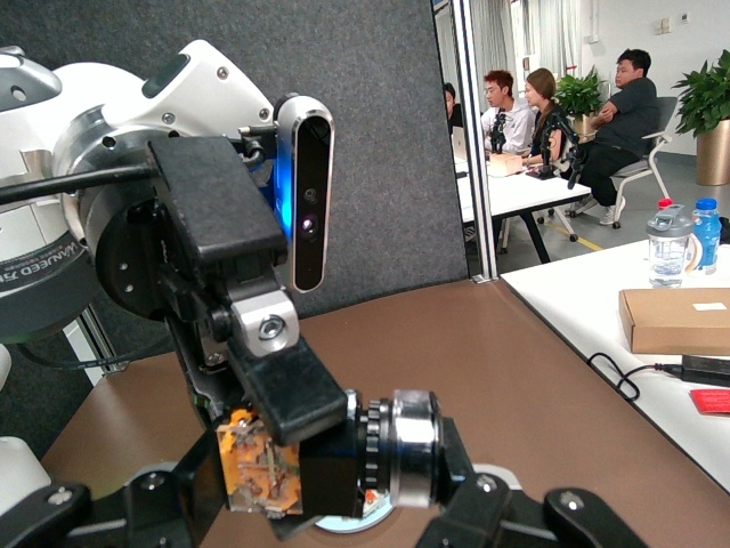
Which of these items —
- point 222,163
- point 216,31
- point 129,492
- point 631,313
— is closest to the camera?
point 129,492

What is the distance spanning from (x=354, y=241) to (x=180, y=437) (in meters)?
0.699

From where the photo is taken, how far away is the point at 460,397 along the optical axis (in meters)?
0.892

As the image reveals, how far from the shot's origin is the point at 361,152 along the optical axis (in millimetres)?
1252

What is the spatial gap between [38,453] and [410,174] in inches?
46.29

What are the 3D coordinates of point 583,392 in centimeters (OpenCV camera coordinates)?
(41.2, 22.1, 83.9)

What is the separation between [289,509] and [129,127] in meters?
0.164

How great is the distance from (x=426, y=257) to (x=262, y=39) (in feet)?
2.485

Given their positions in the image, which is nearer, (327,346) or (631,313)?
(631,313)

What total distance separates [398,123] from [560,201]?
3.629 feet

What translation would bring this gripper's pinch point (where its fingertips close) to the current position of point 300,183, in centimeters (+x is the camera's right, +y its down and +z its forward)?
(-1.8, -9.9, 2.2)

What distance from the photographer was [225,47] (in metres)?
1.140

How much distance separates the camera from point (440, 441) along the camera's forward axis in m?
0.132

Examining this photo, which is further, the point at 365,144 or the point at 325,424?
the point at 365,144

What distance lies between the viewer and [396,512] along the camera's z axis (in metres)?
0.682

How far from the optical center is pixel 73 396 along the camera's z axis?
1.213m

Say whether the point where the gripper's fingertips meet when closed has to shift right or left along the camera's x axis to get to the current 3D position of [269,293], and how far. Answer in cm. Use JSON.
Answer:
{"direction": "left", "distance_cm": 2.1}

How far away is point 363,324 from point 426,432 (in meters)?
1.121

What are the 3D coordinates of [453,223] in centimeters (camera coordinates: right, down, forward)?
(26.1, -16.2, 135.1)

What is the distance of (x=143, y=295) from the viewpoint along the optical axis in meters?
0.188

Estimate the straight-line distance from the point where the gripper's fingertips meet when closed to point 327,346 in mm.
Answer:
1028

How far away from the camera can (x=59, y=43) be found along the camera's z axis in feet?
3.613

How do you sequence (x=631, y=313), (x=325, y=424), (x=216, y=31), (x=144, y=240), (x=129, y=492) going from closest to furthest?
1. (x=129, y=492)
2. (x=325, y=424)
3. (x=144, y=240)
4. (x=631, y=313)
5. (x=216, y=31)

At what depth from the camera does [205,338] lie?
0.166 metres

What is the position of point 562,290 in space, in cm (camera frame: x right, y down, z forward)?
(53.0, 3.9, 119.7)

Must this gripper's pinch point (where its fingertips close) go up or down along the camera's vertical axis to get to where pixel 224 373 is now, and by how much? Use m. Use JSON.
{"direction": "up", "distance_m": 0.021}

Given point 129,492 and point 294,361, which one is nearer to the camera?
point 129,492
